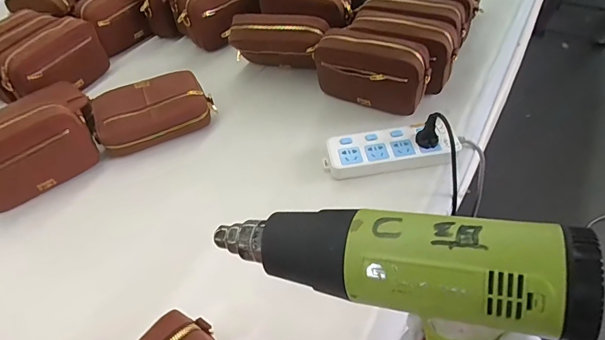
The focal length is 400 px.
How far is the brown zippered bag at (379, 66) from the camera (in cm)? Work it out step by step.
Opposite edges: (313, 51), (429, 80)
True size: about 20.5 cm
Apparent size = sqrt((429 - 313)^2 + (80 - 51)^2) = 120 px
Distance from the camera = focal length * true size / apparent size = 400 * 20.5 / 120 = 68.3 cm
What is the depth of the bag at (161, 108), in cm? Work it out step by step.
Opposite edges: (95, 137), (212, 98)
True size: about 22.3 cm
Apparent size = sqrt((212 - 95)^2 + (137 - 98)^2) = 123 px
Distance from the camera = focal length * true size / apparent size = 400 * 22.3 / 123 = 72.5 cm
